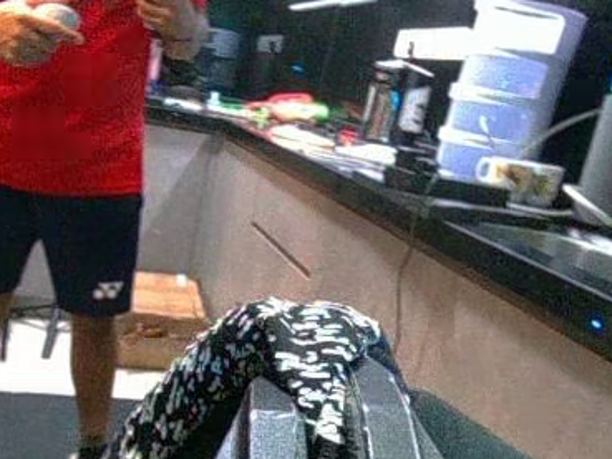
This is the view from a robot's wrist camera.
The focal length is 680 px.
Prompt: Pixel (544, 82) or pixel (568, 401): which one is nearer the camera?
Response: pixel (568, 401)

Prompt: i need the depth for pixel (100, 300)
Response: approx. 1.19m

Prompt: Figure out the depth difference between pixel (524, 202) and the closer pixel (168, 391)
Response: approx. 1.37m

Prompt: What is the depth value of pixel (508, 91)?
Response: approx. 1.49m

Prompt: What depth does the camera see pixel (587, 216) at?
Response: approx. 1.39m

Prompt: Please give distance of pixel (544, 82) from pixel (100, 300).
Response: approx. 1.01m

Prompt: Measure pixel (524, 202) to pixel (568, 401), straight line.
Response: approx. 0.78m

